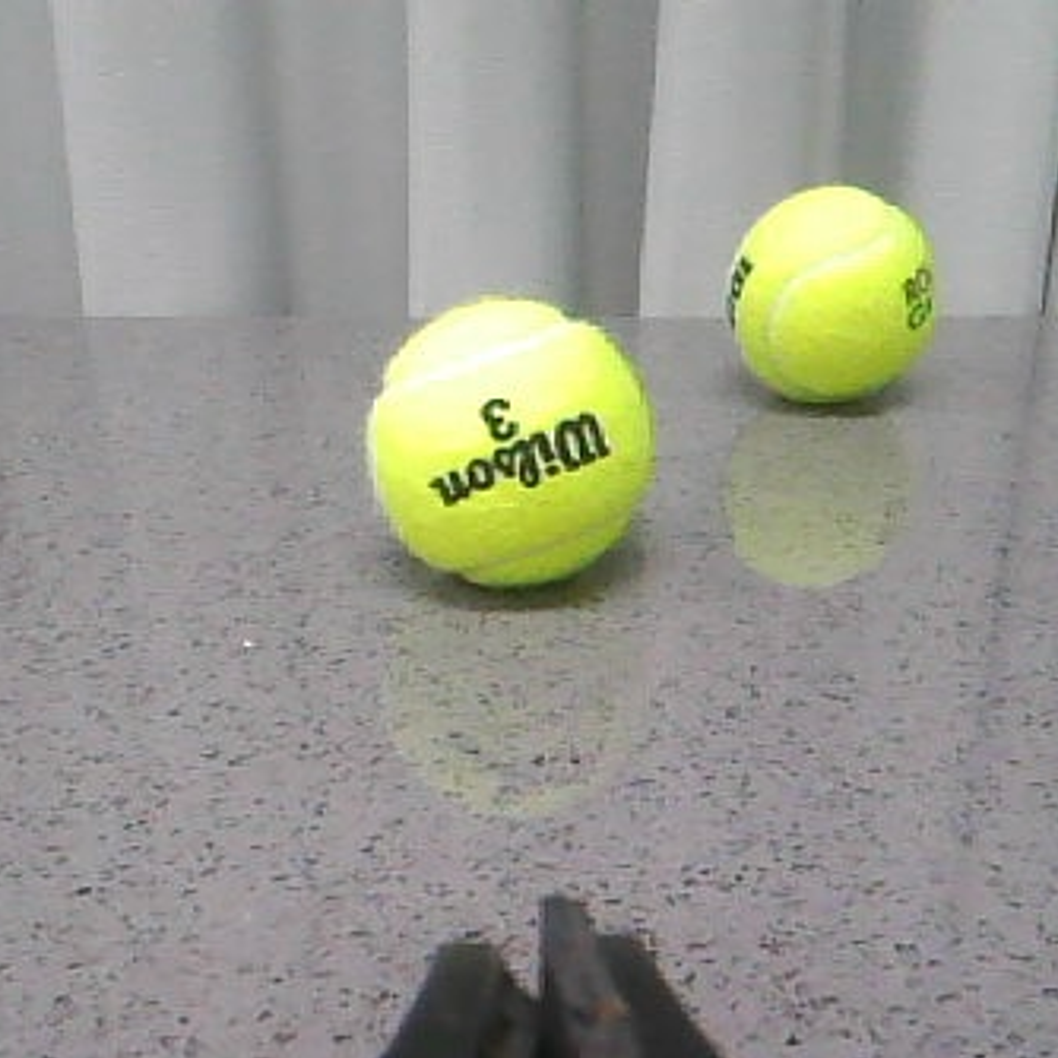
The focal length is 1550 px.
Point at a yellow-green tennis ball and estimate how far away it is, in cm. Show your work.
Pixel: (511, 429)
Edges: (509, 299), (509, 584)
Apparent size = 584 - 299 = 285 px
Actual size ~ 7.0 cm
Depth = focal length * actual size / apparent size = 1550 * 7.0 / 285 = 38.1 cm
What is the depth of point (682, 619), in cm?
38.2
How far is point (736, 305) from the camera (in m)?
0.533
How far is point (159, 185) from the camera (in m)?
0.638
